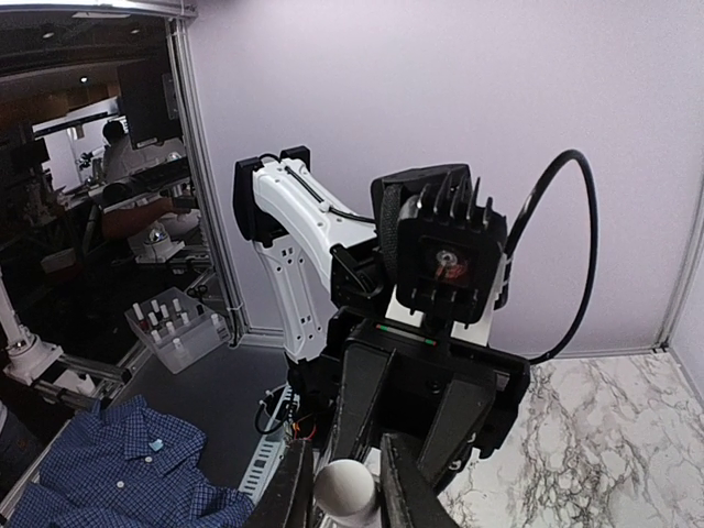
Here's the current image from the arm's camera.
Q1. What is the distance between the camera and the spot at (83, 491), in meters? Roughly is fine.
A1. Approximately 0.46 m.

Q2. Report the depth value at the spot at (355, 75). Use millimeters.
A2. 593 mm from the camera.

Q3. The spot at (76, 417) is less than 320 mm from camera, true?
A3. No.

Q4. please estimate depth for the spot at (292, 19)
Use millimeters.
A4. Its depth is about 566 mm.

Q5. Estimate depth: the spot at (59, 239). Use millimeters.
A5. 2664 mm.

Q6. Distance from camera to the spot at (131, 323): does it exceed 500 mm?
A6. Yes.

